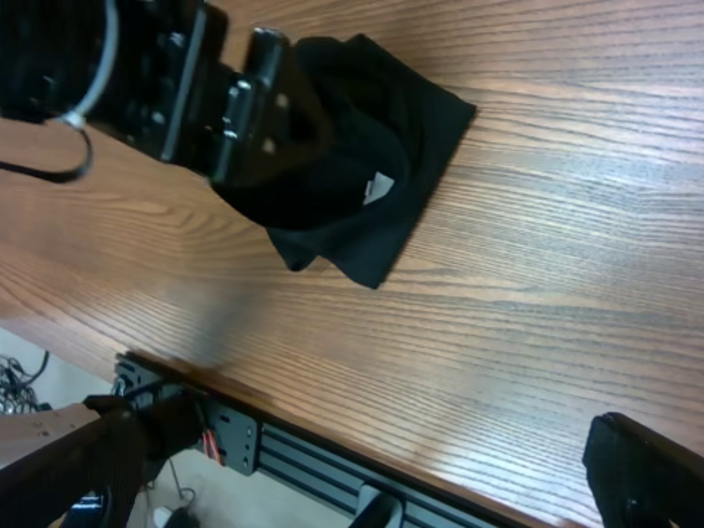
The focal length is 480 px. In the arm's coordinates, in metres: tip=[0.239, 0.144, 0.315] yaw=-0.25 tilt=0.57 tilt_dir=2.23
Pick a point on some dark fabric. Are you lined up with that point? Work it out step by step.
Dark fabric: at (402, 119)
Spot straight below the gripper: (546, 273)
Gap right in the picture ≈ -0.118 m
Gap up in the picture ≈ 0.128 m
Picture right, in the arm's axes = (cos(yaw), sin(yaw)) = (cos(-0.25), sin(-0.25)) = (0.969, -0.247)
Picture up, in the arm's axes = (-sin(yaw), cos(yaw)) = (0.247, 0.969)
Move = gap right × picture right + gap up × picture up = -0.118 × (0.969, -0.247) + 0.128 × (0.247, 0.969) = (-0.083, 0.153) m
Goal = tip + move = (0.239, 0.144) + (-0.083, 0.153) = (0.156, 0.297) m
Length of the move = √((-0.083)² + 0.153²) = 0.174 m
Lined up (within 0.02 m)? 0.174 ≥ 0.02, so no
